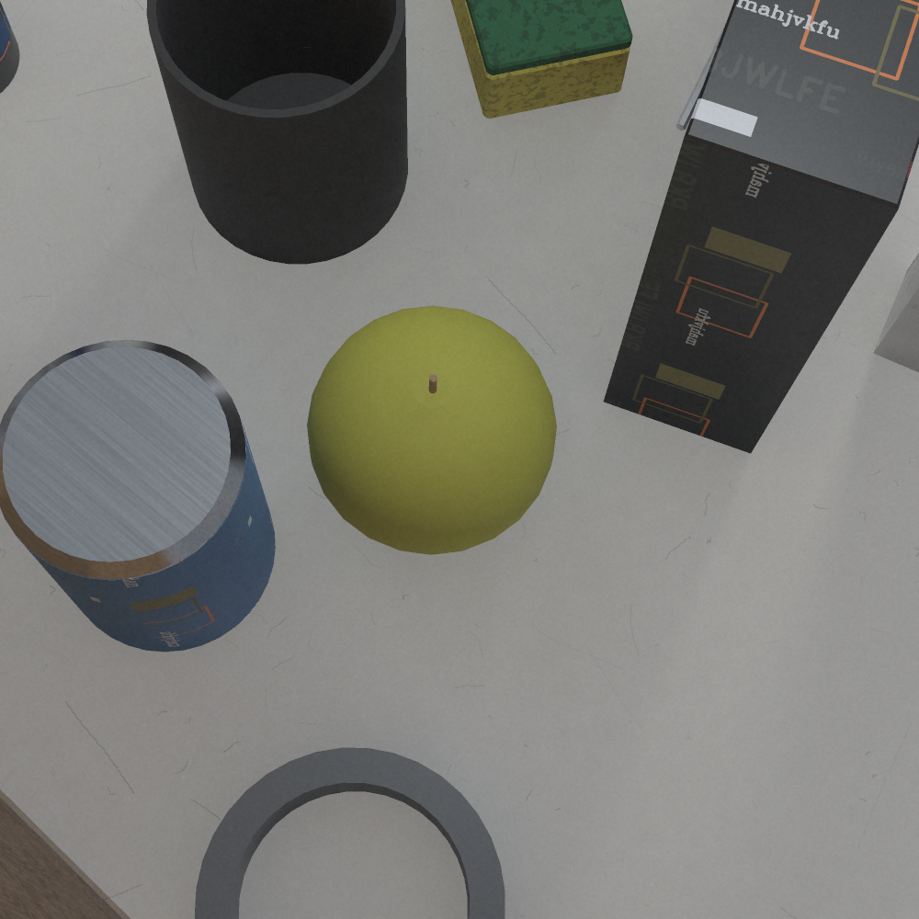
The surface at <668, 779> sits 55.3 cm from the camera.
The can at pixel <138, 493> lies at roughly 46.6 cm from the camera.
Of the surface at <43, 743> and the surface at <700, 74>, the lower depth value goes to the surface at <43, 743>.
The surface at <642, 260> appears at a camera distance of 61.5 cm.
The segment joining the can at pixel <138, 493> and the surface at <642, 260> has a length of 23.6 cm.
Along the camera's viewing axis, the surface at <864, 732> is 55.9 cm out.
